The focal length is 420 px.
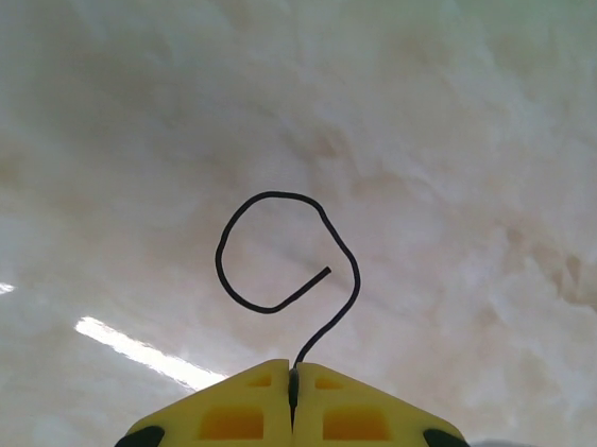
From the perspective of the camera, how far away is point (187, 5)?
14.2cm

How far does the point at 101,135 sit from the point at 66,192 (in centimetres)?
2.3

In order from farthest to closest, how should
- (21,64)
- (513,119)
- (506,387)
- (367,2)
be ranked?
(506,387) → (513,119) → (367,2) → (21,64)

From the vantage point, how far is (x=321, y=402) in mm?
72

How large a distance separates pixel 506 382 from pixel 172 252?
0.17 m

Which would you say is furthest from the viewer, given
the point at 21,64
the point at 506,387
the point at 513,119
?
the point at 506,387

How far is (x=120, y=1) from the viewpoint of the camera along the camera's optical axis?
13.7cm

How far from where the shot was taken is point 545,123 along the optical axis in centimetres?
18.0

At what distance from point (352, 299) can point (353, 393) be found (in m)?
0.10

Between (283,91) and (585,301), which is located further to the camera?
(585,301)

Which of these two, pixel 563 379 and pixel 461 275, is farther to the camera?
pixel 563 379

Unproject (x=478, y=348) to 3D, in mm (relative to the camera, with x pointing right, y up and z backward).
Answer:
(82, -57, -190)

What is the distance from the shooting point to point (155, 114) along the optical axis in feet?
0.47

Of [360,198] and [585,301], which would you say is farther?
[585,301]

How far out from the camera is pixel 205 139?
5.89 inches

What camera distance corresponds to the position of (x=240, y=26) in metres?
0.15

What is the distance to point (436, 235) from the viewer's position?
0.18 metres

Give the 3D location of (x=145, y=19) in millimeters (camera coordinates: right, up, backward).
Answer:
(-51, 68, -139)

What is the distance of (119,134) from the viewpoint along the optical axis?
0.469 ft

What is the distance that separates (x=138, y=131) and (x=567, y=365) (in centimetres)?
22.2

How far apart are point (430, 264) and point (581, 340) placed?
9.4cm

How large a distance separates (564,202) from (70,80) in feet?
0.67

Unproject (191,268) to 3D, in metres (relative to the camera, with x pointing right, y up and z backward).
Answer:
(-0.040, -0.017, -0.155)
